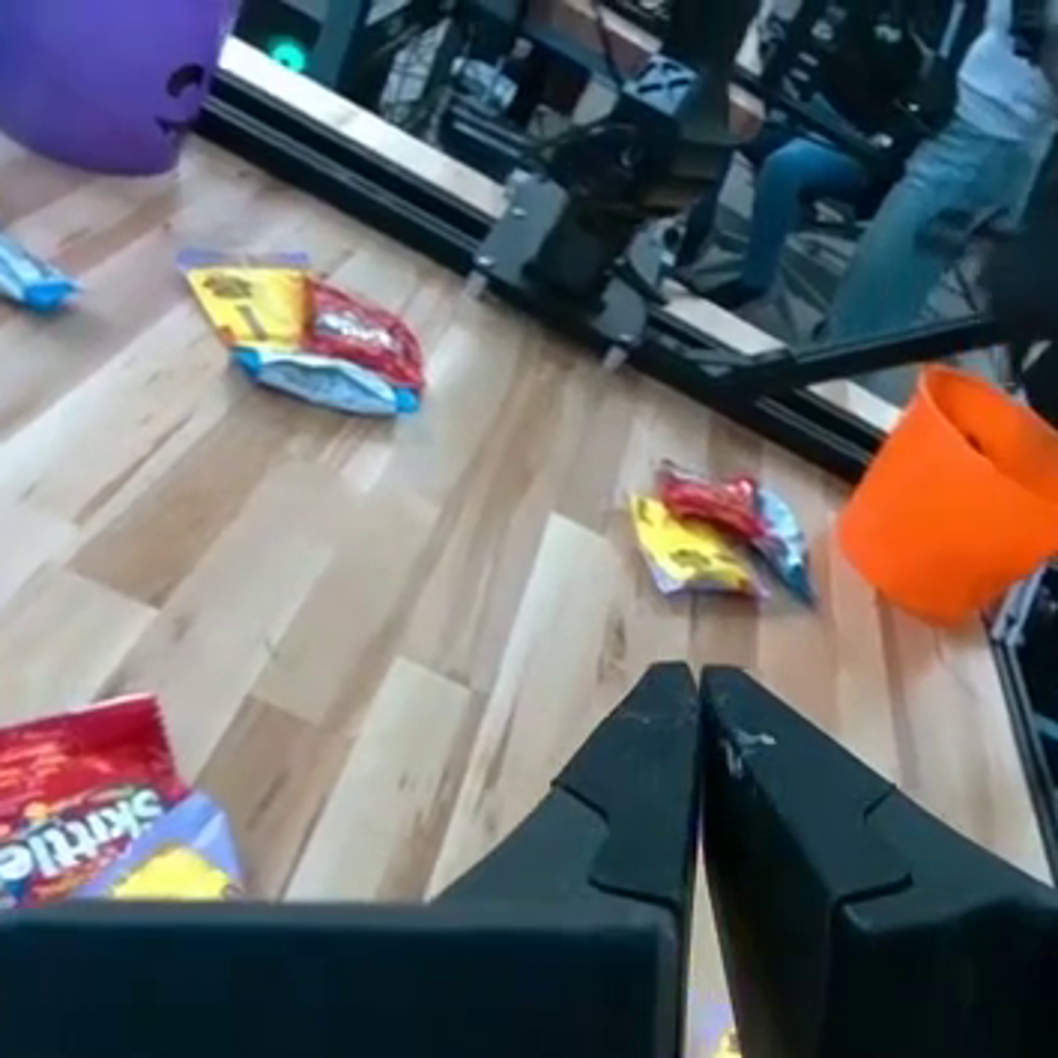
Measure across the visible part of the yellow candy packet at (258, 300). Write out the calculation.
Actual span ≈ 5.8 cm
Edges: (200, 298), (310, 302)
Apparent span = sqrt((310 - 200)^2 + (302 - 298)^2) = 110 px
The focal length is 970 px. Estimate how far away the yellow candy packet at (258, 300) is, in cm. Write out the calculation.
Depth = focal length * actual span / apparent span = 970 * 5.8 / 110 = 51.1 cm
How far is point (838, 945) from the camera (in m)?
0.060
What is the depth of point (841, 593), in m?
0.613
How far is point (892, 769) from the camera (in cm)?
51.1
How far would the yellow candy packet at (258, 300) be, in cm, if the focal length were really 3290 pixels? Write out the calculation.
Depth = focal length * actual span / apparent span = 3290 * 5.8 / 110 = 173.5 cm
